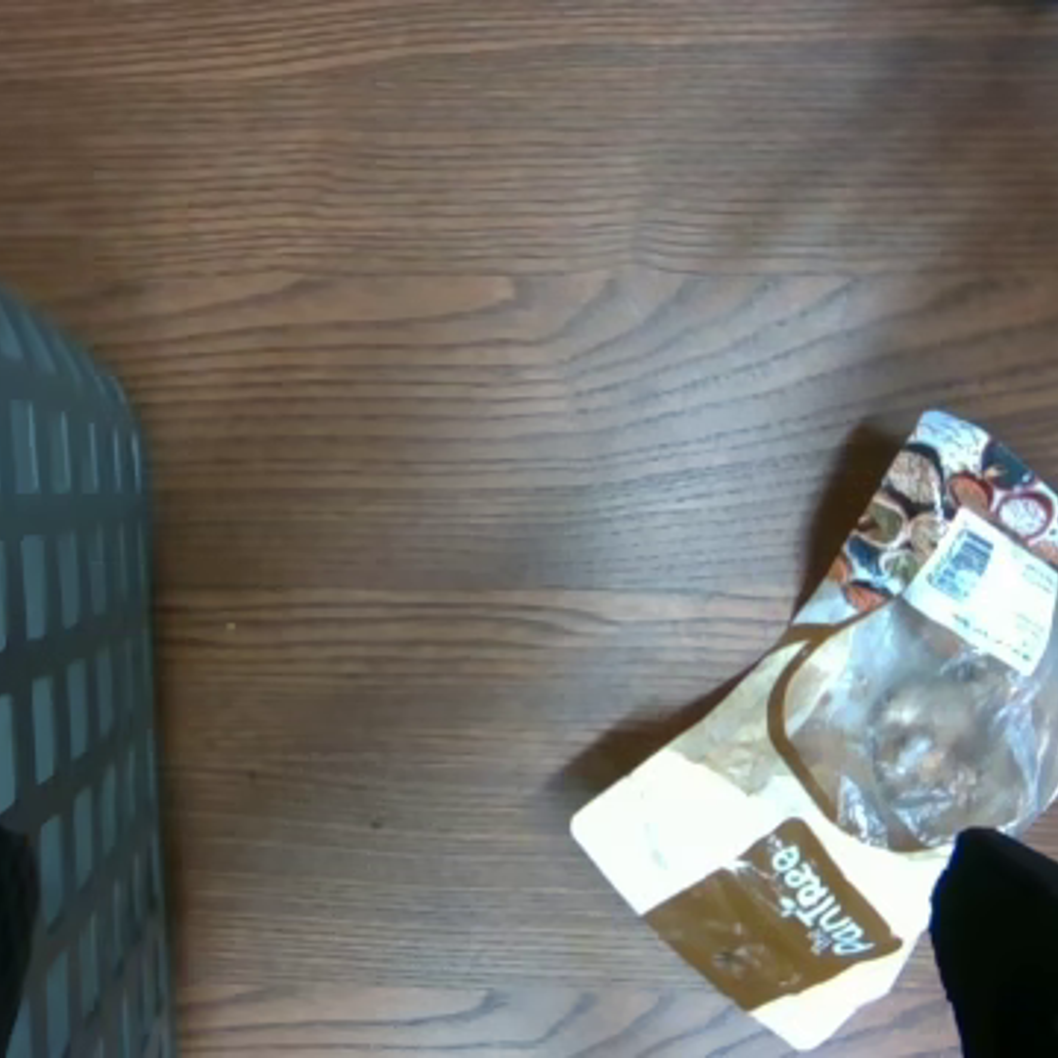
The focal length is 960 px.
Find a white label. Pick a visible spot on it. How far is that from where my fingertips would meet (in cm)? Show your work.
Where the fingertips would meet: pixel (464, 870), depth ≈ 9.5 cm
White label: pixel (983, 589), depth ≈ 32.0 cm
Ahead = object depth - fingertip depth = 32.0 - 9.5 = 22.5 cm
Right of the fingertips ≈ 17.3 cm
Down from the fingertips ≈ -1.5 cm
Straight-line distance = sqrt(ahead^2 + right^2 + down^2) = sqrt(22.5^2 + 17.3^2 + (-1.5)^2) = 28.4 cm
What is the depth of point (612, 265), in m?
0.369
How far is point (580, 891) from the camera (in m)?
0.381
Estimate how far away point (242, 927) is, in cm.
38.8
